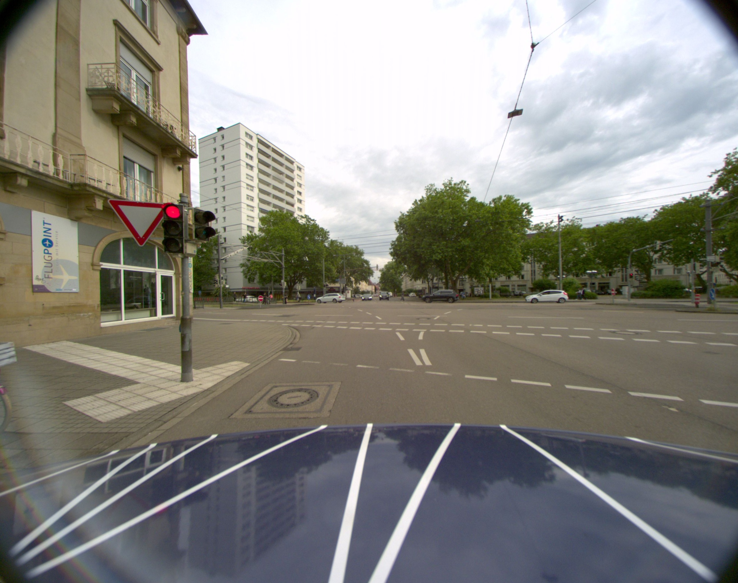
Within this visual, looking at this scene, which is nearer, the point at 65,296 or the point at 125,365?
the point at 125,365

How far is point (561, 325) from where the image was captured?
1124 centimetres

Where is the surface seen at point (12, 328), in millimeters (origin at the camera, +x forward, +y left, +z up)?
(6569, 9067, -875)

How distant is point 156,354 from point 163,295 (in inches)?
279

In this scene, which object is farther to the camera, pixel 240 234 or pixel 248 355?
pixel 240 234

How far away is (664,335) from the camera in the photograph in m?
8.58

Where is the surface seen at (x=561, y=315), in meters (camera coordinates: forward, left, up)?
(14.68, -10.82, -1.19)

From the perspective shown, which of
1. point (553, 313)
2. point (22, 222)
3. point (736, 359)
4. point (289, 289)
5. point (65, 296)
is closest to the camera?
point (736, 359)

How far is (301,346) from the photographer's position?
851 cm

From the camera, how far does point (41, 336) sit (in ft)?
23.5

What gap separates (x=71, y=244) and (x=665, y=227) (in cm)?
7862

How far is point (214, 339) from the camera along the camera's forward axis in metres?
9.28

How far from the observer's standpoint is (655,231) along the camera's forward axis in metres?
50.4

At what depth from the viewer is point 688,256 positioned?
162 ft

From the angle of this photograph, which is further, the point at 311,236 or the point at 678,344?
the point at 311,236

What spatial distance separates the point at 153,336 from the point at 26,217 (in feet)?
15.1

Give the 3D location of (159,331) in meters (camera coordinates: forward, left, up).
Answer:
(10.78, 8.79, -1.54)

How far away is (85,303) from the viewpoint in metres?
8.28

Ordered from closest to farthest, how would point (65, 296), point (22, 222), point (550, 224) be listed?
point (22, 222), point (65, 296), point (550, 224)

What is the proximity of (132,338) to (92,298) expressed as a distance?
5.62 feet

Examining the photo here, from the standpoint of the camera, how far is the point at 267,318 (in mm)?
18308

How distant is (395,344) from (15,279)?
10251 mm

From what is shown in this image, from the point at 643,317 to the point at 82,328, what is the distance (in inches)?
911
